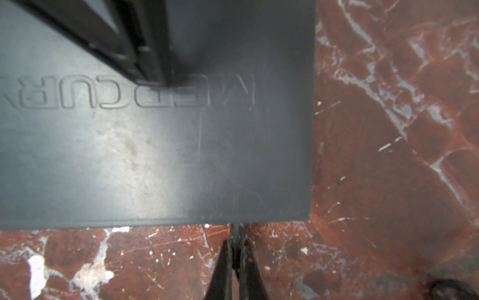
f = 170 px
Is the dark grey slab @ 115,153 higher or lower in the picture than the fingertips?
Higher.
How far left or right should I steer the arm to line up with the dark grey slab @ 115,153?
Left by 50 mm.
